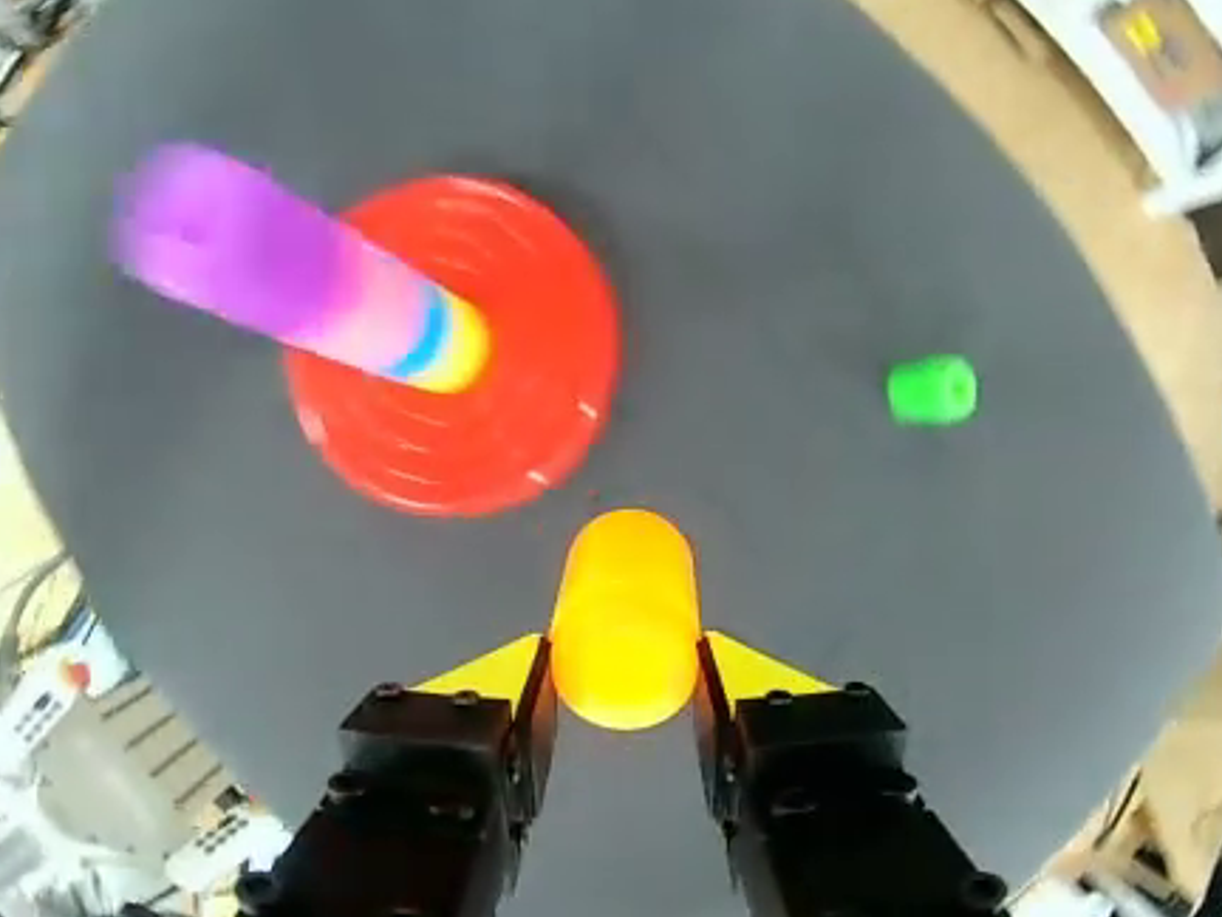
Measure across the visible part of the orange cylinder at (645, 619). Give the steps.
Physical span ≈ 2.9 cm
Endpoints: (553, 619), (700, 619)
Apparent span = 700 − 553 = 147 px
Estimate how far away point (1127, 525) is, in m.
0.322
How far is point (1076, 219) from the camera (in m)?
1.029
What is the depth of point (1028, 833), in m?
0.326
